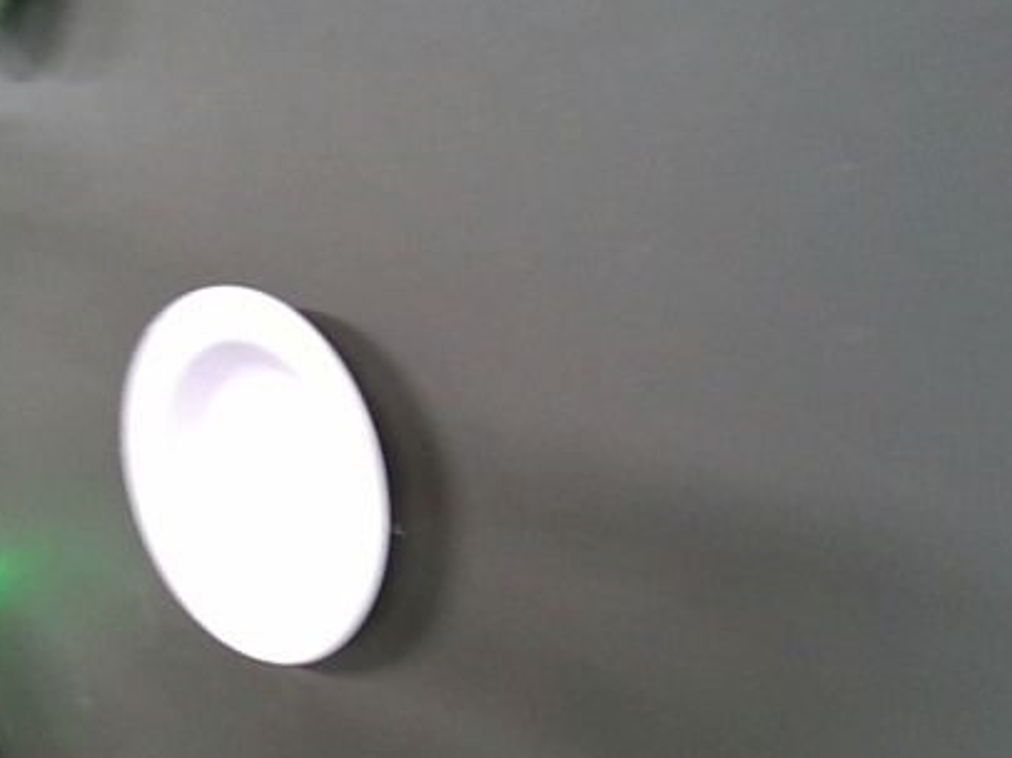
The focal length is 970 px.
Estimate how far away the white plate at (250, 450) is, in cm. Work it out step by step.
Physical size: about 21.7 cm
Edge pixels: (200, 290), (311, 660)
Size in pixels = sqrt((311 - 200)^2 + (660 - 290)^2) = 386 px
Distance = focal length * physical size / size in pixels = 970 * 21.7 / 386 = 54.5 cm
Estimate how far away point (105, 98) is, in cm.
60.9
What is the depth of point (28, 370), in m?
0.74
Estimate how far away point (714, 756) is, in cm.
43.1
